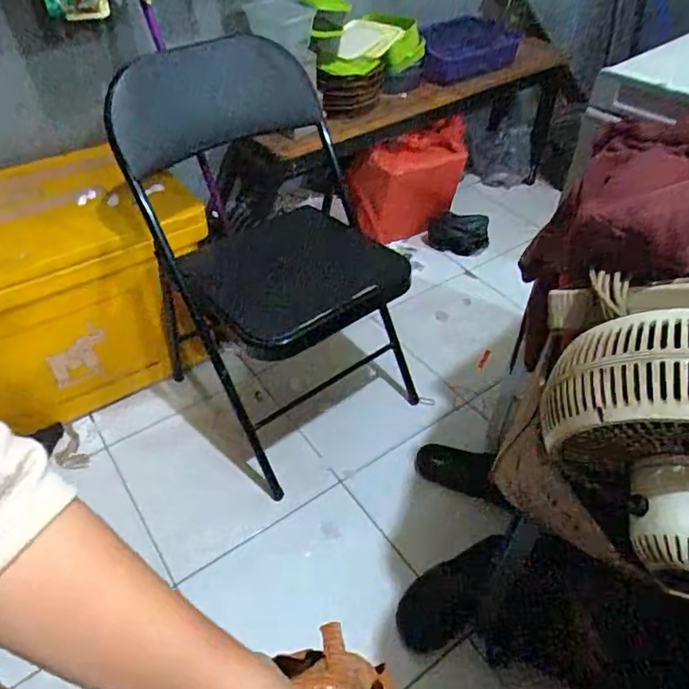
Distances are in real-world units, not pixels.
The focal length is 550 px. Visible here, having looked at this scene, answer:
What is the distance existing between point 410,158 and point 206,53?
31.74 inches

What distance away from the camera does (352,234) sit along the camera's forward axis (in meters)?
1.26

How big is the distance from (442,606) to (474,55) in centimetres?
161.2

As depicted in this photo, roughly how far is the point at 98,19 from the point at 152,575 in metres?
1.25

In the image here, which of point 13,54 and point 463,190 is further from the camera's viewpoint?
point 463,190

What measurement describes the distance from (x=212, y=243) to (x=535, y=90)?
1388mm

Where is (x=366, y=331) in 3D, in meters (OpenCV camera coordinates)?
(0.068, -0.041, 1.706)

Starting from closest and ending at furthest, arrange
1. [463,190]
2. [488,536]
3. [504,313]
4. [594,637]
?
[594,637] → [488,536] → [504,313] → [463,190]

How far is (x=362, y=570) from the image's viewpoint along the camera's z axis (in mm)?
1141

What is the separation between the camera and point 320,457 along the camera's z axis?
1.35 metres

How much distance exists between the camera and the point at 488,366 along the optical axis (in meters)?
1.49

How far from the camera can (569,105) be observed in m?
1.99

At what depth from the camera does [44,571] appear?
27.6 cm

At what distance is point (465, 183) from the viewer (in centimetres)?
232.2

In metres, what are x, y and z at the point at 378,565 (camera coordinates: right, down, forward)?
(0.070, 0.458, 1.144)

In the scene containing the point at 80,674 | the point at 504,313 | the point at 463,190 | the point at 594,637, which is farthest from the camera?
the point at 463,190

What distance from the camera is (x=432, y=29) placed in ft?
5.49

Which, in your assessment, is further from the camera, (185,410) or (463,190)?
(463,190)

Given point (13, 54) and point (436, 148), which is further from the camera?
point (436, 148)

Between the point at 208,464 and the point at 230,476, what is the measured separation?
6.5 centimetres

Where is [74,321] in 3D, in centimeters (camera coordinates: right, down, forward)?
(-59.2, -5.1, 120.8)

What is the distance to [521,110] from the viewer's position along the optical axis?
6.642 ft

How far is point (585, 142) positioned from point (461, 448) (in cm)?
73.7
